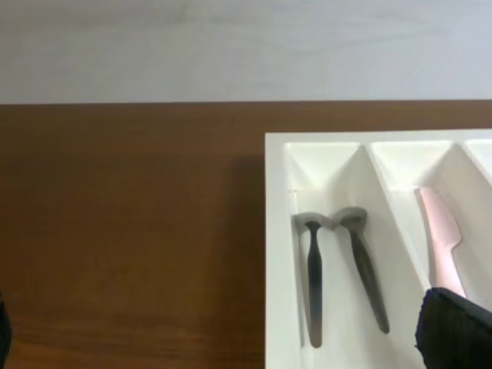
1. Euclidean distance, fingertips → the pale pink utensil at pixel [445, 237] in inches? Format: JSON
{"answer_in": 12}
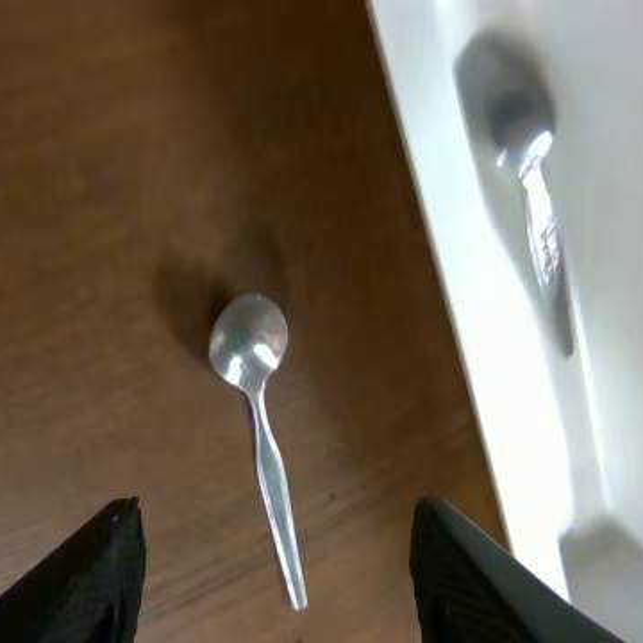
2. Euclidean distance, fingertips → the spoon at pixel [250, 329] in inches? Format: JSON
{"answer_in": 4}
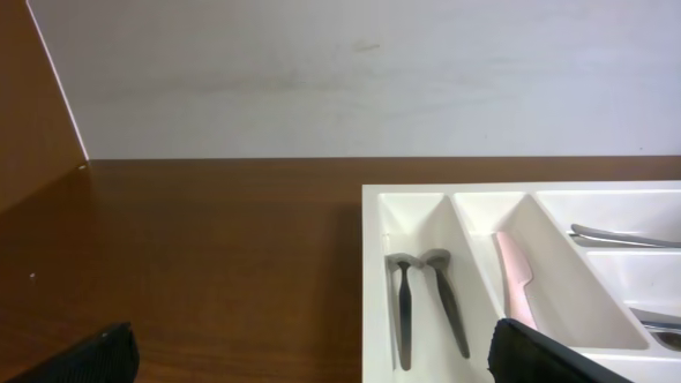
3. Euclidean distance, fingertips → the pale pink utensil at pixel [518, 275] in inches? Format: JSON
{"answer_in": 12}
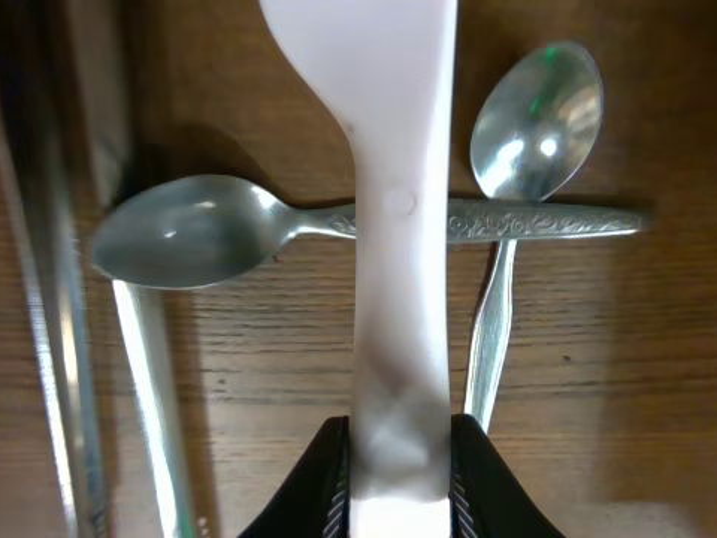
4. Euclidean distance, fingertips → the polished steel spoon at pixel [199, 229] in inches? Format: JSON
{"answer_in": 3}
